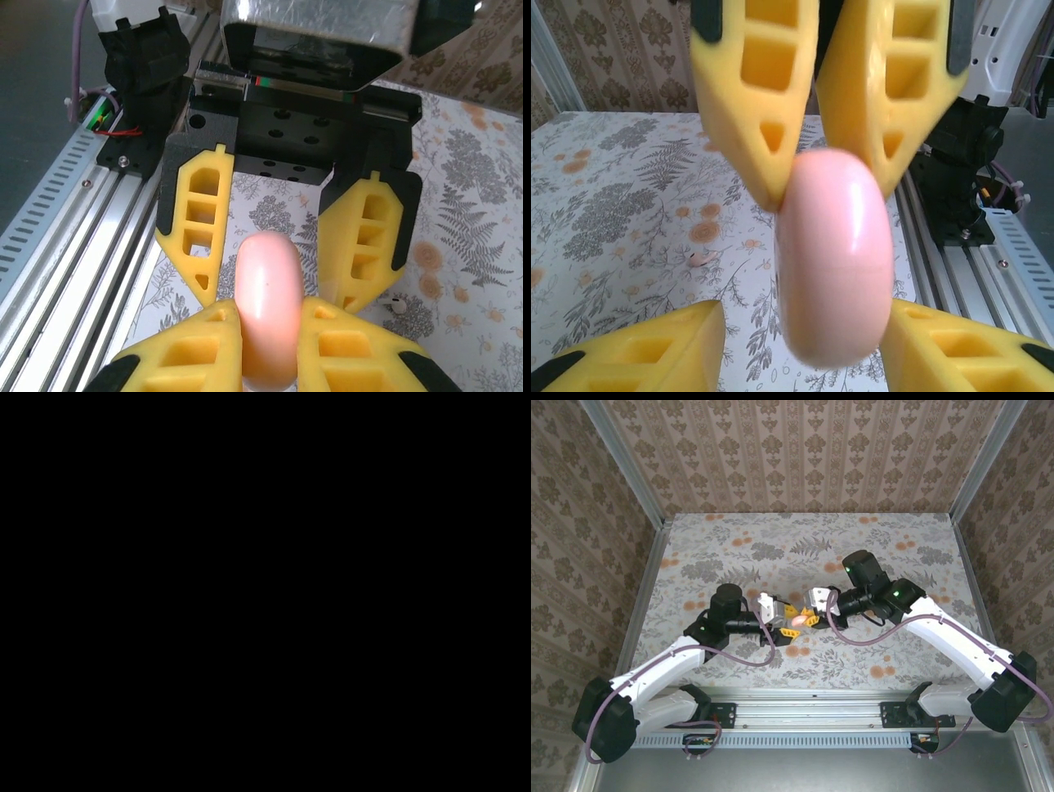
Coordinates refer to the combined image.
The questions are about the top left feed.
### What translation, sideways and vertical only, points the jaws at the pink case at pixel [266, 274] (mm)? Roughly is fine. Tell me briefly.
You'd go 1mm left and 15mm up.

